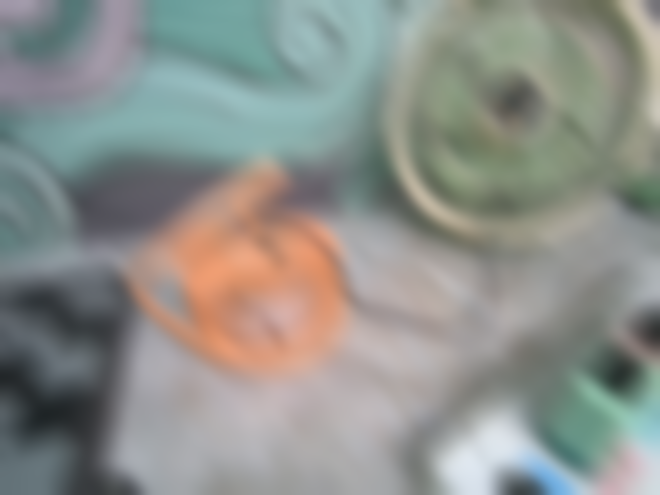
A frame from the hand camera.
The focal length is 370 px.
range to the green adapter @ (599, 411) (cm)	15.5
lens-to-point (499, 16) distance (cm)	37.8
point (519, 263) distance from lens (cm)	36.3
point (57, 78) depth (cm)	39.3
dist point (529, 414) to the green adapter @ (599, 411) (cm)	4.9
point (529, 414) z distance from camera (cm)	20.0
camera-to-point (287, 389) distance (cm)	25.1
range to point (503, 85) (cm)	37.7
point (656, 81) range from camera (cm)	33.9
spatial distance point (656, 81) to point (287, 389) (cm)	39.2
